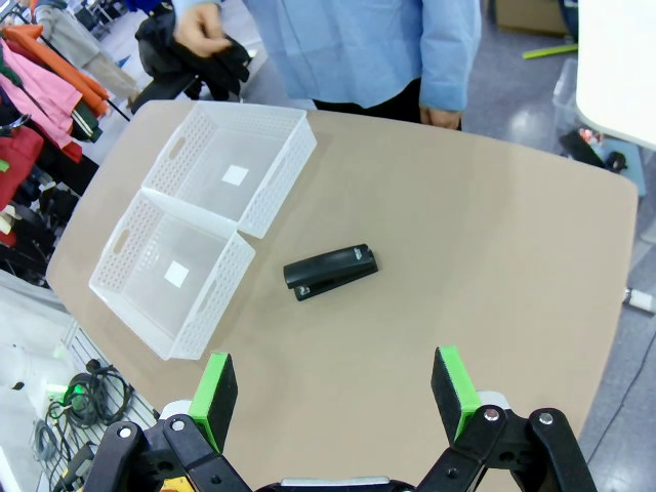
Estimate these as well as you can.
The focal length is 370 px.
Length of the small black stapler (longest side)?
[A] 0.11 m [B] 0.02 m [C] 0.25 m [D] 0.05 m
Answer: [A] 0.11 m
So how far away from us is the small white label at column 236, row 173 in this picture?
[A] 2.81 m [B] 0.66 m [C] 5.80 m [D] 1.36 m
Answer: [B] 0.66 m
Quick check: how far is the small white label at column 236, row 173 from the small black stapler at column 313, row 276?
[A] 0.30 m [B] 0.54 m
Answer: [A] 0.30 m
